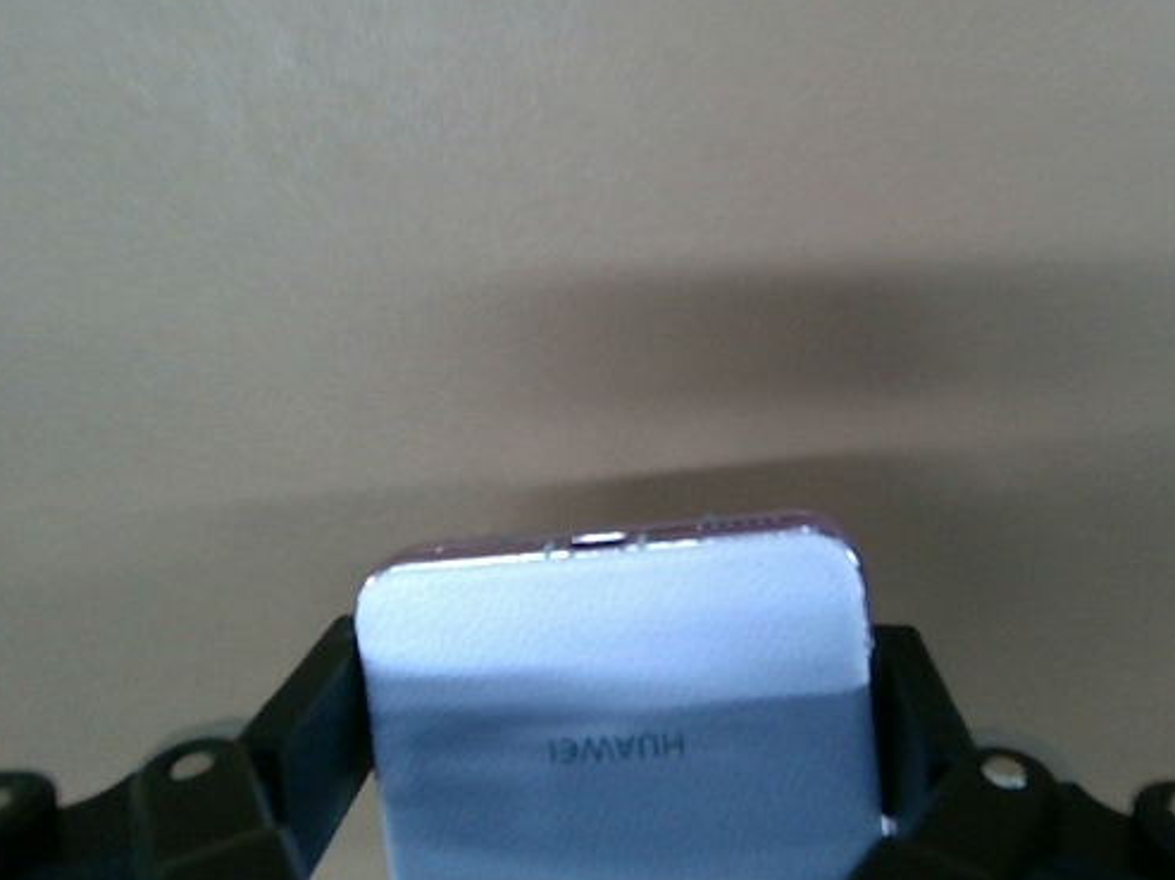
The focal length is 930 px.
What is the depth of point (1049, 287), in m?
0.208
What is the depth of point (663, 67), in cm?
19.7
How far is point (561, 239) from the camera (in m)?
0.201
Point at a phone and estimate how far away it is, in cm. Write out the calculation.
Location: (620, 707)
Edges: (372, 728), (869, 695)
Apparent span = sqrt((869 - 372)^2 + (728 - 695)^2) = 498 px
Actual span: about 7.3 cm
Distance from the camera = focal length * actual span / apparent span = 930 * 7.3 / 498 = 13.6 cm
